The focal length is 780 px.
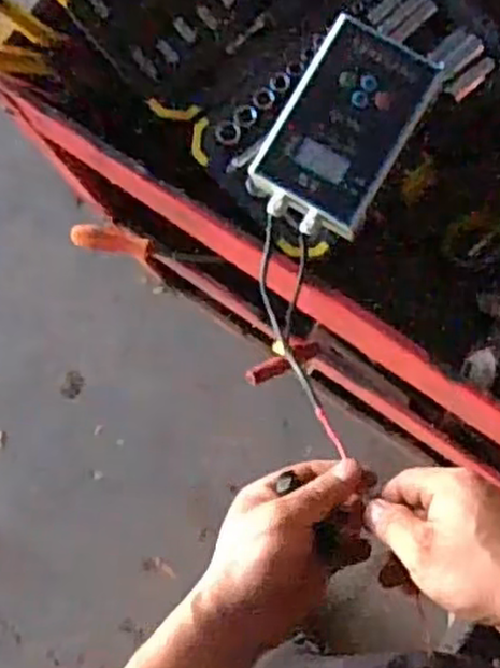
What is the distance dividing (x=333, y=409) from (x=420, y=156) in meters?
0.72

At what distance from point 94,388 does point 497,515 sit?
3.394 ft

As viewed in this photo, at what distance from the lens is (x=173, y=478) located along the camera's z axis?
52.01 inches

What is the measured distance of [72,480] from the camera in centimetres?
133.9

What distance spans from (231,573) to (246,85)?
404 millimetres

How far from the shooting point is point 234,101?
0.66 meters

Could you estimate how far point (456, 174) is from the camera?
0.65 meters

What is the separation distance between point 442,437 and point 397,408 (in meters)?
0.06

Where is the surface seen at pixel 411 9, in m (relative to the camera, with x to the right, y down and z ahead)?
(0.134, -0.264, 0.656)

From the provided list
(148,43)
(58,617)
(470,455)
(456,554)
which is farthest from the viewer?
(58,617)

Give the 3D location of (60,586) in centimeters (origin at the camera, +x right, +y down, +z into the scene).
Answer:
(-31.4, 42.3, 131.1)

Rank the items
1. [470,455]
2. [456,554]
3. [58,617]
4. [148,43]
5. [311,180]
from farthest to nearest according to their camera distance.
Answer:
[58,617] → [470,455] → [148,43] → [311,180] → [456,554]

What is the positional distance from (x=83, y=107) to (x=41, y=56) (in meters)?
0.05

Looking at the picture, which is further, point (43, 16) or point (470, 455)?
point (470, 455)

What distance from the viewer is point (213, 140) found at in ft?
2.18

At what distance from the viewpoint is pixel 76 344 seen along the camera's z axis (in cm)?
140.0

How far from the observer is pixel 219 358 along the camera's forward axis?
1.35 meters

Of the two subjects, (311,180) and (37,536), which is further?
(37,536)

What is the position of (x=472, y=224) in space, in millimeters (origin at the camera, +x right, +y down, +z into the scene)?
(190, -93, 661)

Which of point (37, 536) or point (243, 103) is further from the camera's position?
point (37, 536)

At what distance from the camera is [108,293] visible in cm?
140.6

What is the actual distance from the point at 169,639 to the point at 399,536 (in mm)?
142

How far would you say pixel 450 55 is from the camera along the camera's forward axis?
644mm
